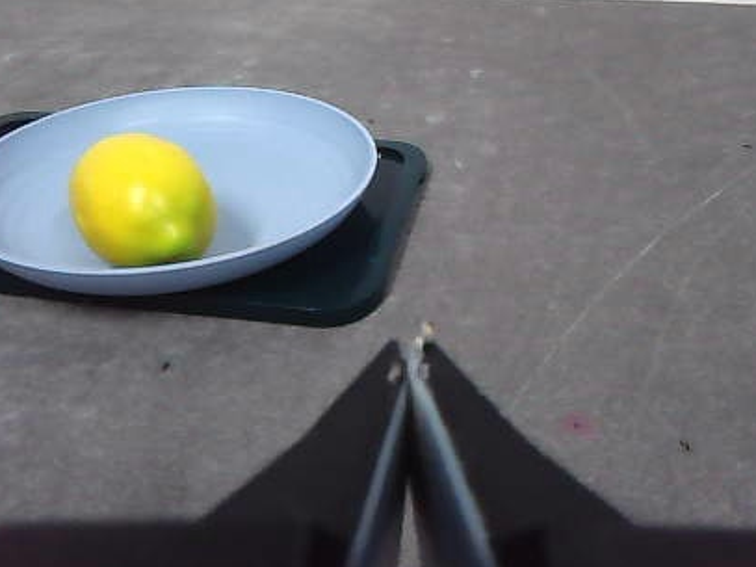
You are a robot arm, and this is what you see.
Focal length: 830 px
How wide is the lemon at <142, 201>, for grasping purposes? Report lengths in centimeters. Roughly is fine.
I'd put it at 6 centimeters.
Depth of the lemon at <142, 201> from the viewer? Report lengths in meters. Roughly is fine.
Around 0.34 meters.
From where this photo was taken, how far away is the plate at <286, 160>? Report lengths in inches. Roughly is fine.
Approximately 18 inches.
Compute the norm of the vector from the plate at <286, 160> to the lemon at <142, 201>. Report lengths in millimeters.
I get 122 millimeters.
